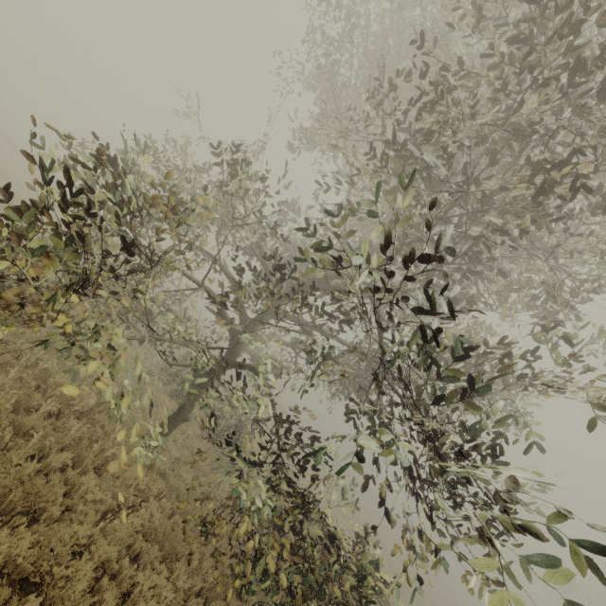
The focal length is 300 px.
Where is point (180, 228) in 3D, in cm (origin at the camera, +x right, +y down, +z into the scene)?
(-351, -213, 866)

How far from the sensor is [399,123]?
5.06 m

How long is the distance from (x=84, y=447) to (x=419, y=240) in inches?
342

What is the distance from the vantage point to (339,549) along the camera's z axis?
5875 mm

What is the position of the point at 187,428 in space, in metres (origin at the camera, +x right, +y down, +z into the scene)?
(-4.74, 5.17, 12.48)

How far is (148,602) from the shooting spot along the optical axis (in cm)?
563

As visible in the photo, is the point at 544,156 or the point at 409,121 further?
the point at 409,121

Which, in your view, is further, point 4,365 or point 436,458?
point 4,365

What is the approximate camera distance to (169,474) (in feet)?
30.0

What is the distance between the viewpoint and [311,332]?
383 inches

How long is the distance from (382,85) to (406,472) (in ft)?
22.3

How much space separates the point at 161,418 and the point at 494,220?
39.4 feet

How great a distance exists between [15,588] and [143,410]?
6.62 m

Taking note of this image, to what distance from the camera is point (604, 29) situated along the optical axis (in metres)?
3.54

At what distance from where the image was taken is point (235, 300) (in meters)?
6.18

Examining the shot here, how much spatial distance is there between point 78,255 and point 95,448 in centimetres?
556

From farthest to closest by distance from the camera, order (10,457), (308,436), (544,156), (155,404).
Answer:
(308,436) → (155,404) → (10,457) → (544,156)

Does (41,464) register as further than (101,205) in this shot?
Yes

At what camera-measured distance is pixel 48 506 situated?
216 inches

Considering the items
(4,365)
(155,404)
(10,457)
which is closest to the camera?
(10,457)

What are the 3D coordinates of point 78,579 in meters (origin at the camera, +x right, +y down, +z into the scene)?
(-3.67, 4.52, 4.95)

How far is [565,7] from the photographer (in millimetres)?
3203
